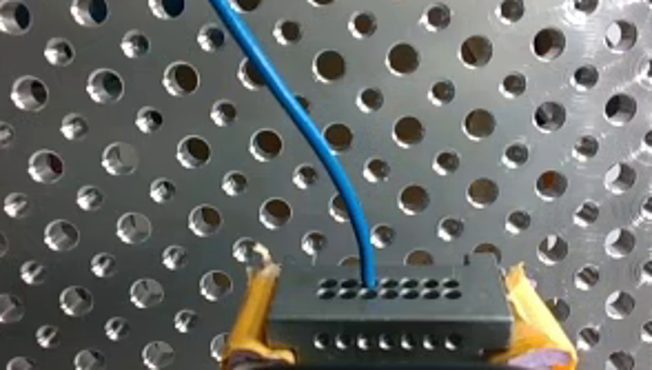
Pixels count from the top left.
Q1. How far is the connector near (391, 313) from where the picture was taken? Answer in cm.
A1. 11.2

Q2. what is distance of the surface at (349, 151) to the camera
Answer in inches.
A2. 7.4

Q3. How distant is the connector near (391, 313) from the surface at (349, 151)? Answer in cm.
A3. 8.3

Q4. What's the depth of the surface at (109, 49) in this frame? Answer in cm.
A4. 18.3

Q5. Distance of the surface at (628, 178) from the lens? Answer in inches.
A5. 7.6

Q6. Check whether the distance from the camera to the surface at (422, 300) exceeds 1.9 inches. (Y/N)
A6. Y.

